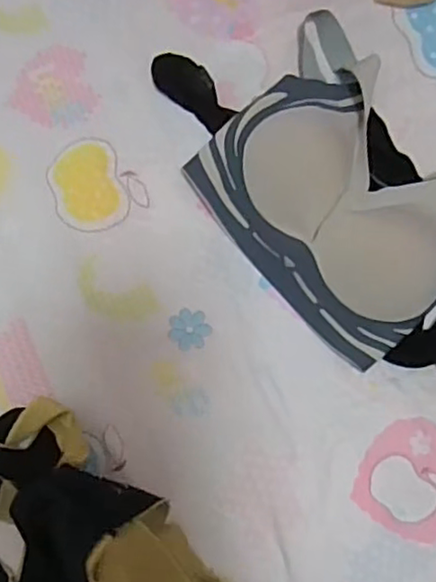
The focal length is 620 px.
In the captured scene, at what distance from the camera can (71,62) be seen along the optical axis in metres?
0.617

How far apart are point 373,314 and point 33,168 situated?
1.132ft

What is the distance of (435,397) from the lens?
567 millimetres

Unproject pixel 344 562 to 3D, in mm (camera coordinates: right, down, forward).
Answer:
(109, 236, 531)

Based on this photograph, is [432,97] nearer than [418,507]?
No

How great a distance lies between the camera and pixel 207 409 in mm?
547

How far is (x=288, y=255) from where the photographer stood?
1.848ft

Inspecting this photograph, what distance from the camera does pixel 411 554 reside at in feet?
1.761

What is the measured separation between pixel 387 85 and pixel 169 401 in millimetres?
375

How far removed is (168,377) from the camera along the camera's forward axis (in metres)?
0.553

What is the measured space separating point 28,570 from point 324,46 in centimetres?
56.2

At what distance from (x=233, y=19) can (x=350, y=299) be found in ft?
1.014

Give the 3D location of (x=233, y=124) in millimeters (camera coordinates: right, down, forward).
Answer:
(13, -156, 596)

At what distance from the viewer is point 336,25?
635 millimetres

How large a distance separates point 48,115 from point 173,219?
6.41 inches

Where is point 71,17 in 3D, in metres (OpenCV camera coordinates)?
(-0.147, -0.271, 0.624)

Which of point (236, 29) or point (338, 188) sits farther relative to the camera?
point (236, 29)

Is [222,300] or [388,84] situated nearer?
[222,300]

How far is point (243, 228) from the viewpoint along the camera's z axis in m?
0.579

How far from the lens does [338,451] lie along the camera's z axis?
55.0cm

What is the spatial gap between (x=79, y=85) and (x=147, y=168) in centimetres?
11.1
